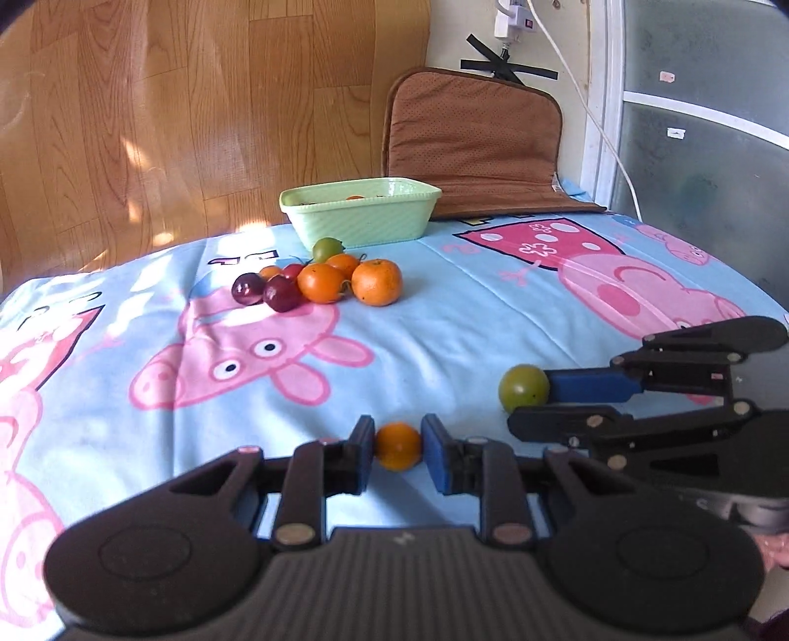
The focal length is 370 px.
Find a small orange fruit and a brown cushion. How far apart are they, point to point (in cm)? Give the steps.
Small orange fruit: pixel (397, 446), depth ~ 14.2 cm
Brown cushion: pixel (473, 143), depth ~ 55.9 cm
Gap across the image ~ 39.6 cm
Depth gap = 55.9 - 14.2 = 41.7 cm
Total distance = sqrt(gap across the image**2 + depth gap**2) = sqrt(39.6**2 + 41.7**2) = 57.5 cm
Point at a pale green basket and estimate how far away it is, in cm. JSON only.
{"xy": [362, 217], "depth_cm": 35.2}
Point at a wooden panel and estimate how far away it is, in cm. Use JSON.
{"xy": [197, 108], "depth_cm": 37.2}
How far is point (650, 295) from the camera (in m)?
0.292
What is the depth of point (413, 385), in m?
0.199
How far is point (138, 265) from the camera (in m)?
0.375
